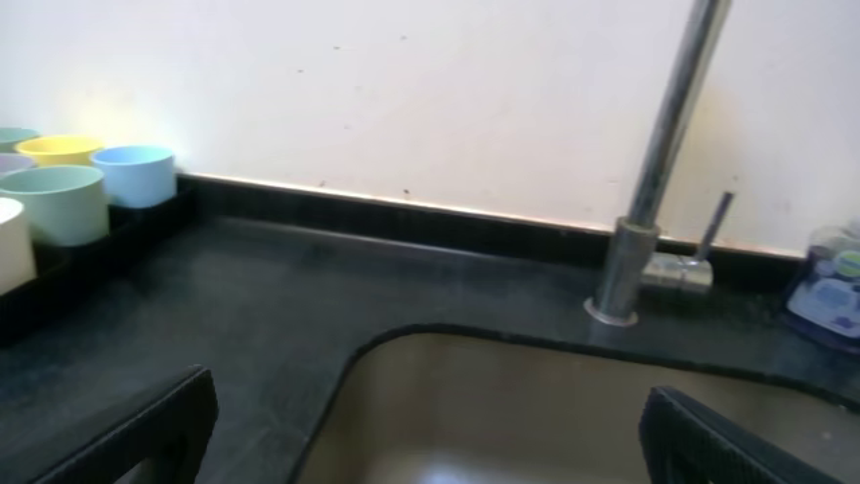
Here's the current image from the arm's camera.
[request] so is the pale green cup located at (58, 192) left of the tool tip or what
Answer yes or no.
[reply] Yes
[request] How far past the fingertips, in the pointing direction, is the pale green cup located at (58, 192)? [centimetres]
[reply] 27.0 cm
